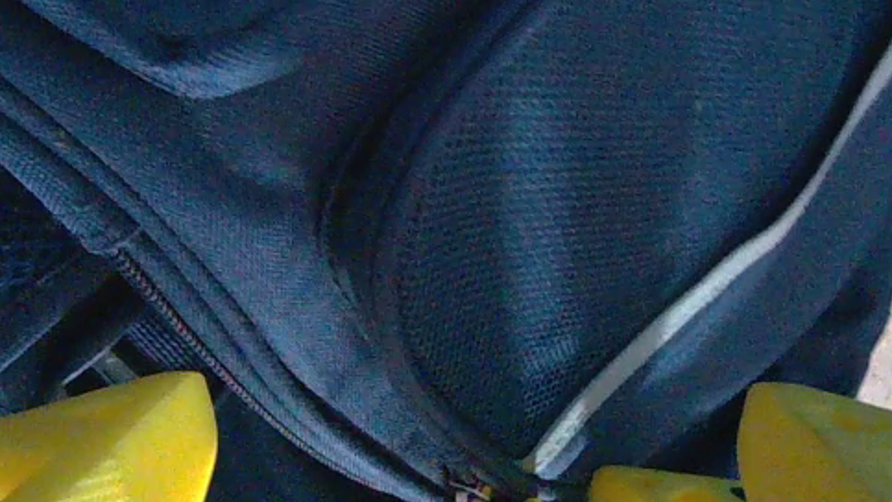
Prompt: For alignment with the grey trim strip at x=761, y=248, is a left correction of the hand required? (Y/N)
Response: N

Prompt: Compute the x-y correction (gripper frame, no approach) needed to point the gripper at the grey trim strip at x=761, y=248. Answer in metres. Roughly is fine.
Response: Move 0.08m right and 0.04m down.

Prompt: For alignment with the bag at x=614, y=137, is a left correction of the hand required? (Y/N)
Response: N

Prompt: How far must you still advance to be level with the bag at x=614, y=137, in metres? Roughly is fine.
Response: Around 0.06m to go.

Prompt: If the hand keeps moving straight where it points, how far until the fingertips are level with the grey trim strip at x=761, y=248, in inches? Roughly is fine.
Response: 4in more.

